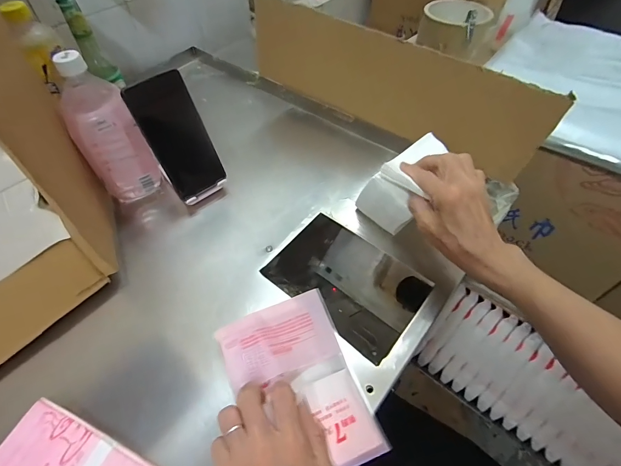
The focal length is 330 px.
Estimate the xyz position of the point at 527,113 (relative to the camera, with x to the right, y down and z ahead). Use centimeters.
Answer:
(24.4, -13.7, 38.8)

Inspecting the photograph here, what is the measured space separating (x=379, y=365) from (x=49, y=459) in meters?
0.315

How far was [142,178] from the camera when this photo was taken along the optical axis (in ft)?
1.525

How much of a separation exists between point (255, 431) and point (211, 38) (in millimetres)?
783

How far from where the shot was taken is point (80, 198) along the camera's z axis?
35.3 cm

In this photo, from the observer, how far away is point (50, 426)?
0.958 feet

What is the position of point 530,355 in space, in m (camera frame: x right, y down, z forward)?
(0.251, 0.140, 0.406)

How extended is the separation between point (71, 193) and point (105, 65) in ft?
0.821

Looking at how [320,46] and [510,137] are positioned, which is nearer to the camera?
[510,137]

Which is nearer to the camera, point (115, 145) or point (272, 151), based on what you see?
point (115, 145)

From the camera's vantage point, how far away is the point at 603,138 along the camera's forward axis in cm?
46.3

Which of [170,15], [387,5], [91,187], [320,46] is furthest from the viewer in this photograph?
[387,5]

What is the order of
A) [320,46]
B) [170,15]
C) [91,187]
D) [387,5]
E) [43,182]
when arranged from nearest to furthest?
[43,182] → [91,187] → [320,46] → [170,15] → [387,5]

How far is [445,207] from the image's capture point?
1.112 ft

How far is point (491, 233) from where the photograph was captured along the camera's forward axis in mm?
337

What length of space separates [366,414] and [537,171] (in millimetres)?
452

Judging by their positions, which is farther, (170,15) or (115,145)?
(170,15)

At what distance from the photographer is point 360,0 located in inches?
42.11

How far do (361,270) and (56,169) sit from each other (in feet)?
1.450

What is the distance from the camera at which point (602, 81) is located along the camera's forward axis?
529 millimetres

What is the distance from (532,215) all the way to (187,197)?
563 mm

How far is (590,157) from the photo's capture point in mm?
462

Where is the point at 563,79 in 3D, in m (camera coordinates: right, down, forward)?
(0.396, -0.244, 0.541)
